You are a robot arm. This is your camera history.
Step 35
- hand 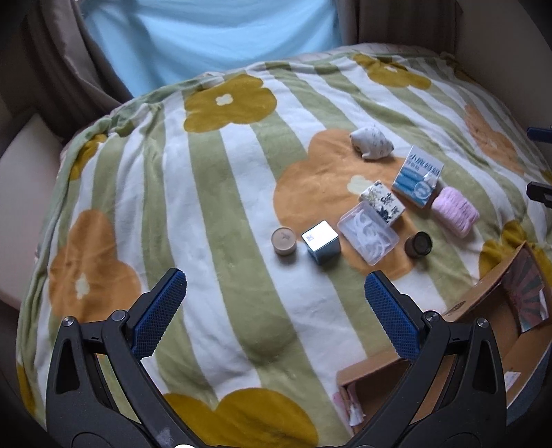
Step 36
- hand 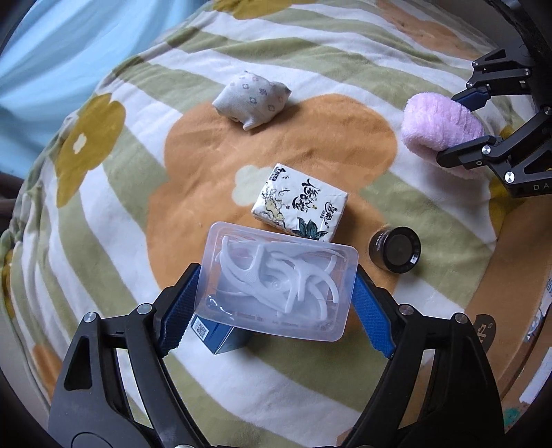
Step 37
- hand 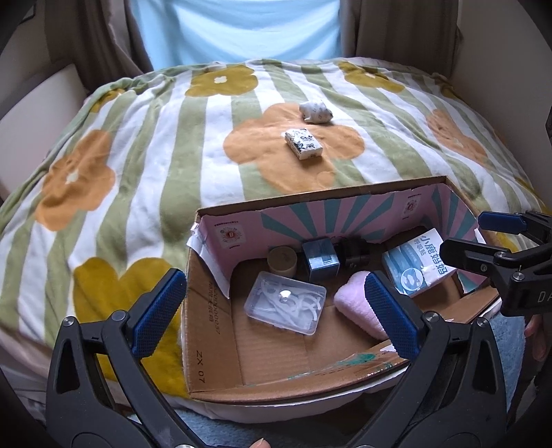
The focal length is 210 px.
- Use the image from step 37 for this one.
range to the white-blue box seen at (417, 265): 8.2 inches.
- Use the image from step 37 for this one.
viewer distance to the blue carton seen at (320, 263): 9.0 inches.
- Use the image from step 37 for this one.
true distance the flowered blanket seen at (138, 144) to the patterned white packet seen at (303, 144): 15.4 inches.
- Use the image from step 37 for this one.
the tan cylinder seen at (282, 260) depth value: 9.6 inches.
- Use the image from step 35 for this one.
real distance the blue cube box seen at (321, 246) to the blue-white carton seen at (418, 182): 7.8 inches.
